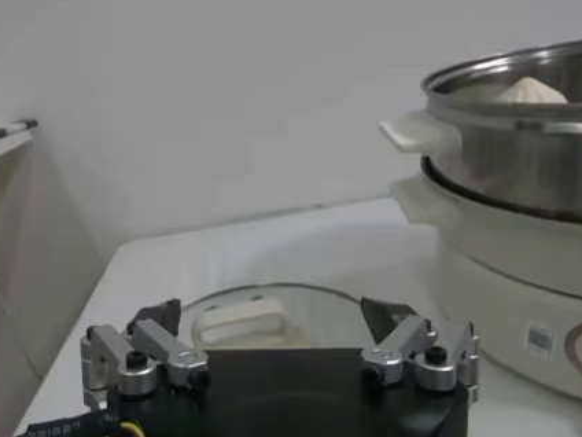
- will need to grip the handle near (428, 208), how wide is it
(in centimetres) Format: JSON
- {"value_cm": 3.7}
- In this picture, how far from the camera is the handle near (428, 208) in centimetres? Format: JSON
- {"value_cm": 36.1}
